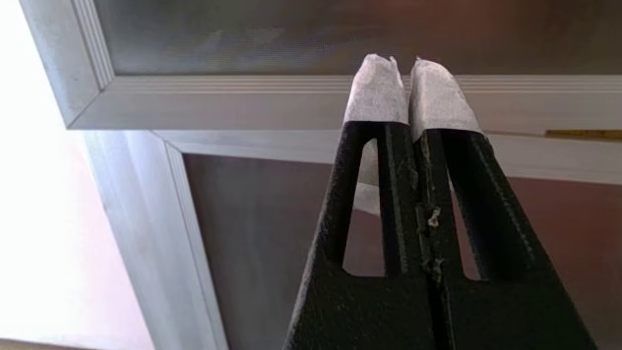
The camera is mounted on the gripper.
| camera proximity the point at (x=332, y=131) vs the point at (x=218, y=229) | The point at (x=332, y=131). |
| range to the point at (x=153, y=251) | 499 millimeters. |
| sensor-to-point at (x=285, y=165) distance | 412 millimeters. |
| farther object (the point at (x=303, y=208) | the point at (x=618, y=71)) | The point at (x=303, y=208). |
